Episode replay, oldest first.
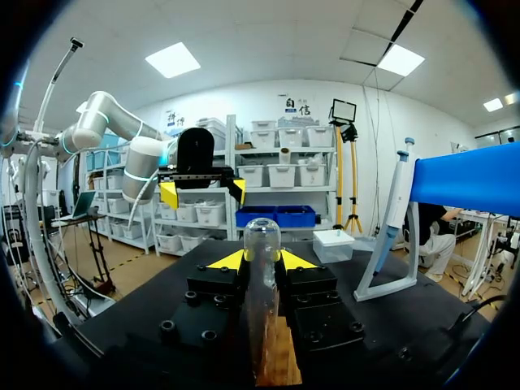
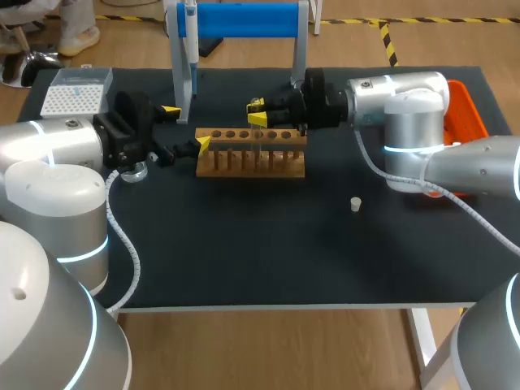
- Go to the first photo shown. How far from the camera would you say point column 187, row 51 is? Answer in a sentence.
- I'd say 4.6 feet.
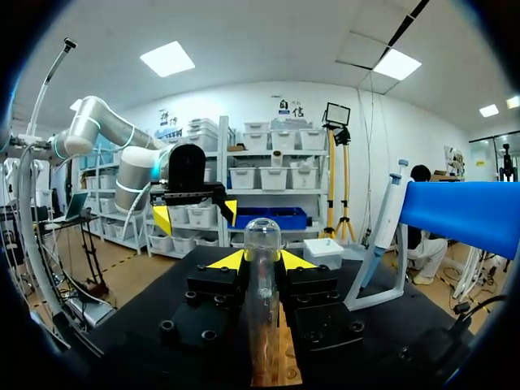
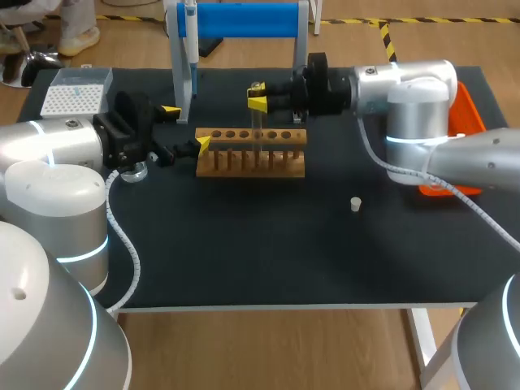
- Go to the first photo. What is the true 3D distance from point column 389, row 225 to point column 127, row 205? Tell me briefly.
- 11.5 feet or so.
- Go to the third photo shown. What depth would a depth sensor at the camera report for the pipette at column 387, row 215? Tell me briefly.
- 0.7 feet, roughly.
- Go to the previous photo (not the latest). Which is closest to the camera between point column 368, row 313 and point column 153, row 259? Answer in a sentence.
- Point column 368, row 313 is in front.
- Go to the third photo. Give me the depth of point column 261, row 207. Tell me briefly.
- Approximately 7.6 feet.
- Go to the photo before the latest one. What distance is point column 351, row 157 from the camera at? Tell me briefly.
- Estimated at 7.3 feet.
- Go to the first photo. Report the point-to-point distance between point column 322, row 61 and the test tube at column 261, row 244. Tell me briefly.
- Around 8.3 feet, point to point.
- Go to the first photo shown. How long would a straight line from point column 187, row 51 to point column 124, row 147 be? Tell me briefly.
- Around 6.2 feet.
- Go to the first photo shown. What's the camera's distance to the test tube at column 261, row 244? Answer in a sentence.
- I'd estimate 0.3 feet.
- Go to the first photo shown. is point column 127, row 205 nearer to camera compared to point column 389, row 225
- No
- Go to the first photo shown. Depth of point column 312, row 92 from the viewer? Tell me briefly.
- Looks like 7.3 feet.
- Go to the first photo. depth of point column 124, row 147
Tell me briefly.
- Around 7.0 feet.
